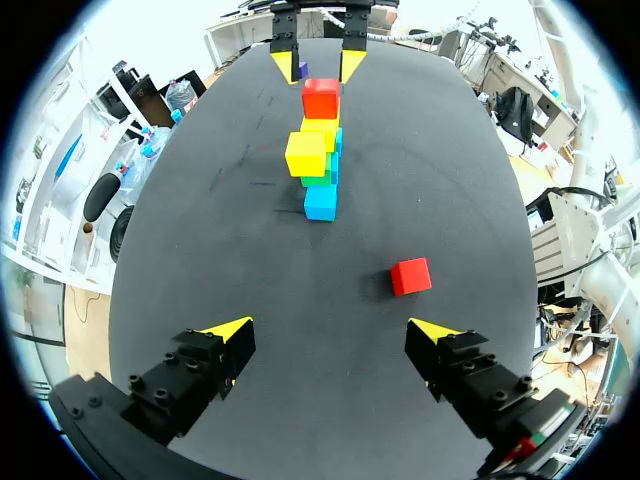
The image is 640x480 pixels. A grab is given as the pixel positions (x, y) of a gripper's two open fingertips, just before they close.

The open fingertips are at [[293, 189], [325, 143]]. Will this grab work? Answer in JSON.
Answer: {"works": false, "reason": "finger_hits_object"}

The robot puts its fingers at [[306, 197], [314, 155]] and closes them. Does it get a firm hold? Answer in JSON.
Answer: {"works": false, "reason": "finger_hits_object"}

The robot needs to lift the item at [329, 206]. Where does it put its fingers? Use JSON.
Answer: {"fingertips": [[296, 120], [348, 114]]}

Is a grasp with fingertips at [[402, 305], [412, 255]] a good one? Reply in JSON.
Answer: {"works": true}

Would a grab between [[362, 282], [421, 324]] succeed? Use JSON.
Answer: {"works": false, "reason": "slips"}

